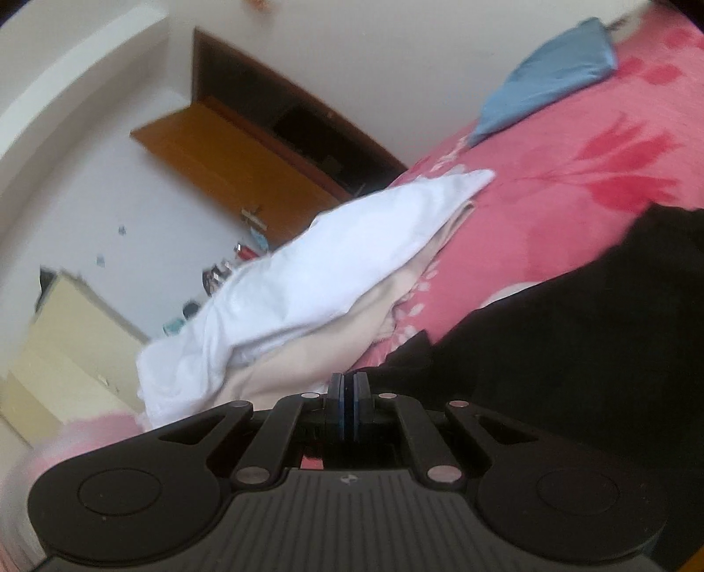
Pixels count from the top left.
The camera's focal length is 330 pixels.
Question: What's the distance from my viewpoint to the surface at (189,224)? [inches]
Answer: Depth: 86.7 inches.

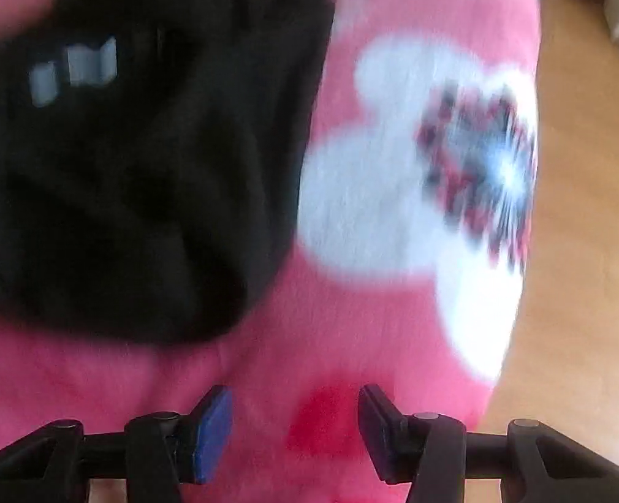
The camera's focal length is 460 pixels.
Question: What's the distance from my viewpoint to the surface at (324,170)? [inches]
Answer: Depth: 10.4 inches.

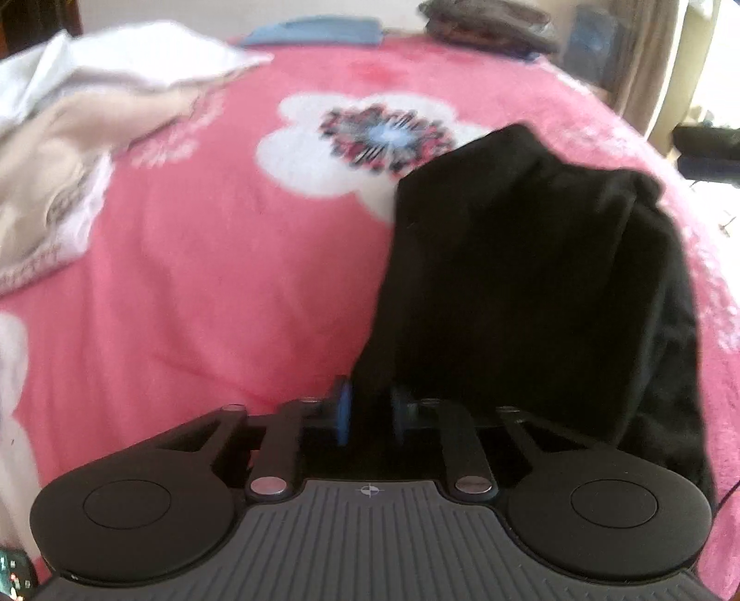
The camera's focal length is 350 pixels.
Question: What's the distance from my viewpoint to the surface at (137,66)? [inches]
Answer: Depth: 9.5 inches.

